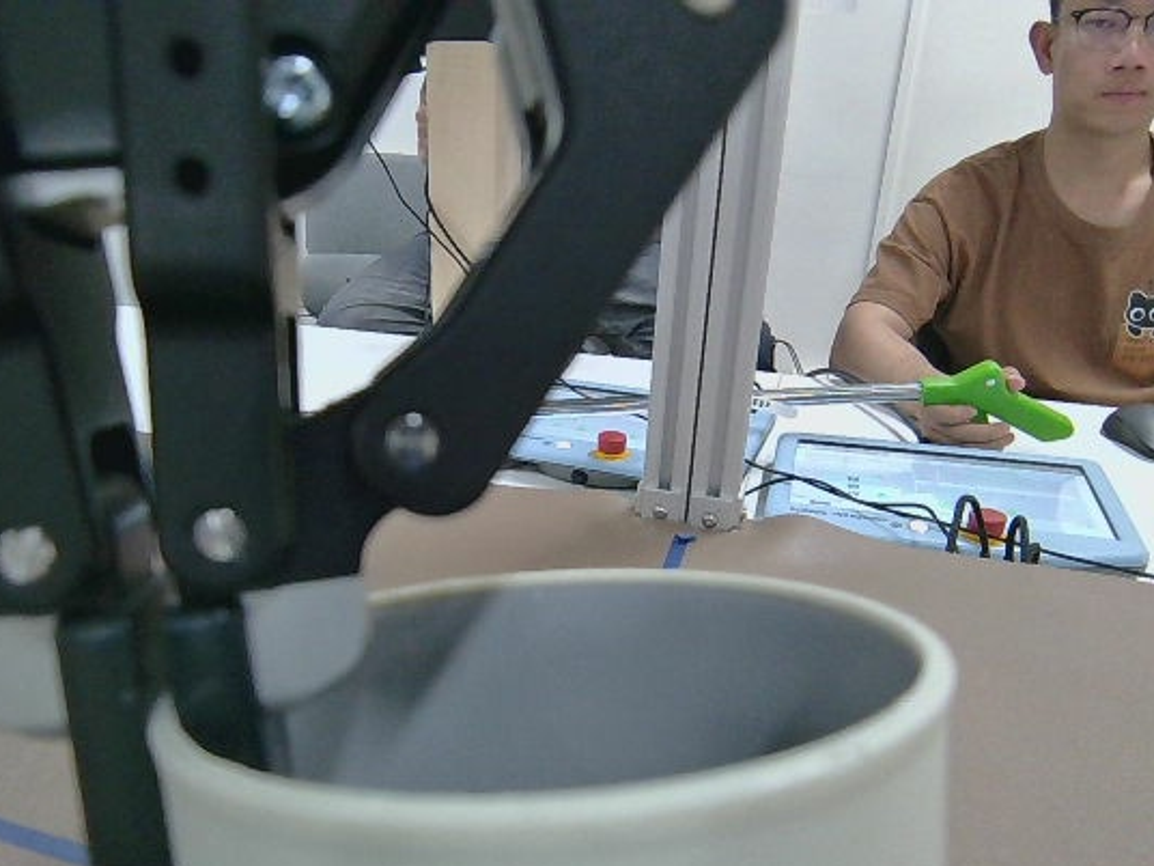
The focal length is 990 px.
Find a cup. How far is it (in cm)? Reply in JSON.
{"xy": [610, 802], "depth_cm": 7.7}
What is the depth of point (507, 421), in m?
0.101
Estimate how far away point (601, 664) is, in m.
0.147
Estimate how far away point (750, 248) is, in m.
0.570
